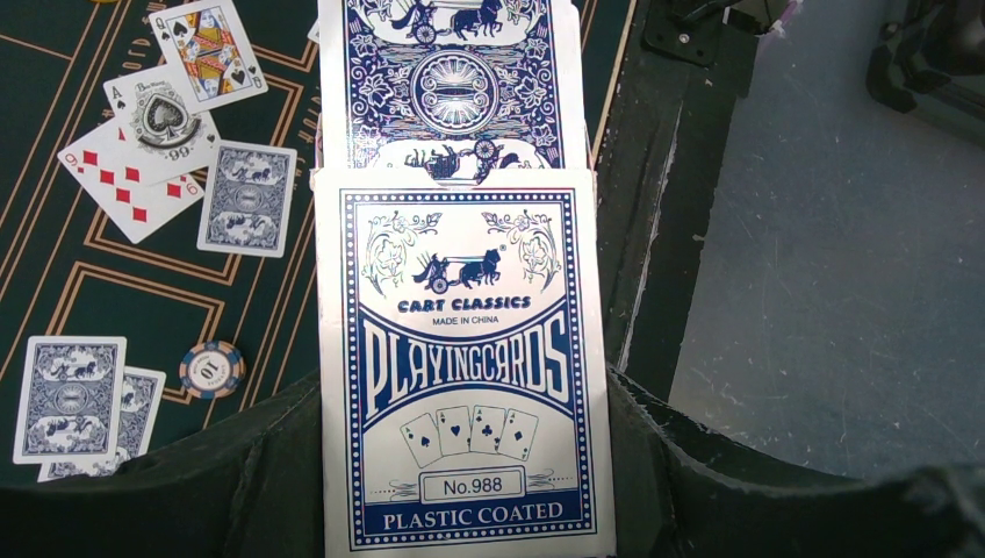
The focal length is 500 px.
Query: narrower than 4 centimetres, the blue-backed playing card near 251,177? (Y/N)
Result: N
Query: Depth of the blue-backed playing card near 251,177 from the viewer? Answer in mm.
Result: 388 millimetres
